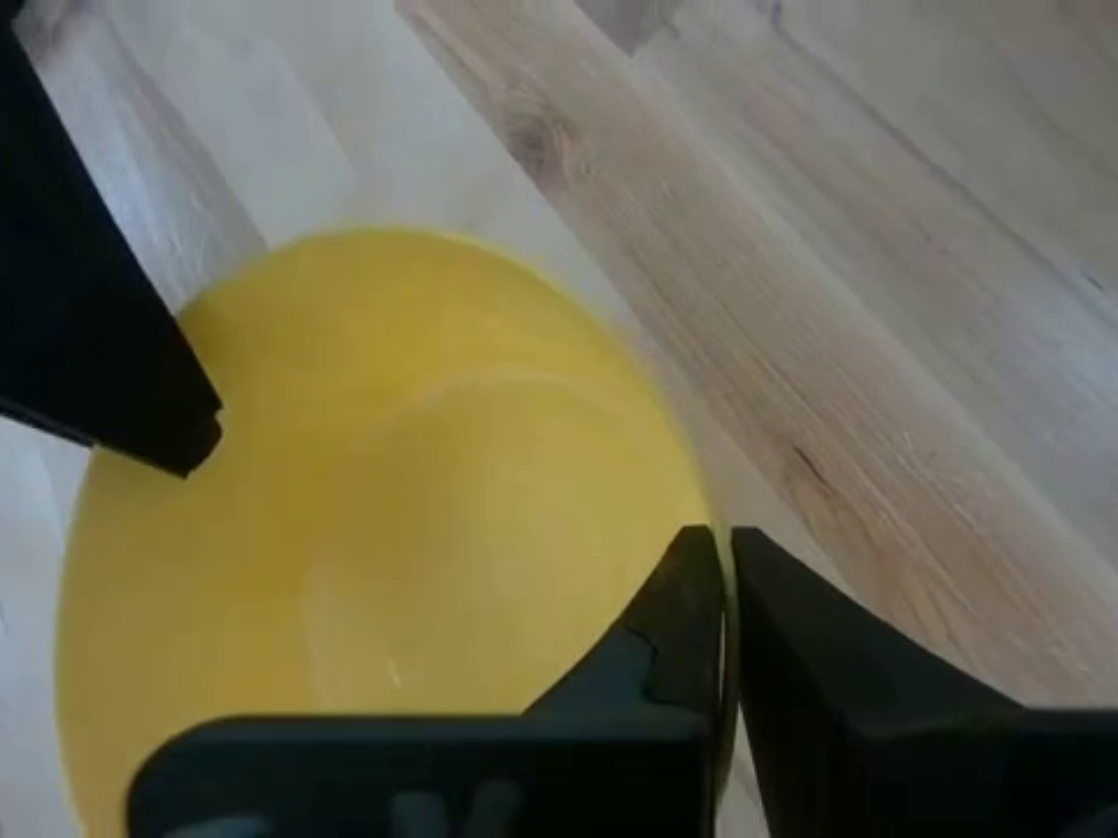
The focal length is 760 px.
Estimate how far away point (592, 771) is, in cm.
3.6
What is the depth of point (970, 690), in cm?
6.1
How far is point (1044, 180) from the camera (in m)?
0.165
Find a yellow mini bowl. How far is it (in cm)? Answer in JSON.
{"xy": [406, 543], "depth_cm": 15.1}
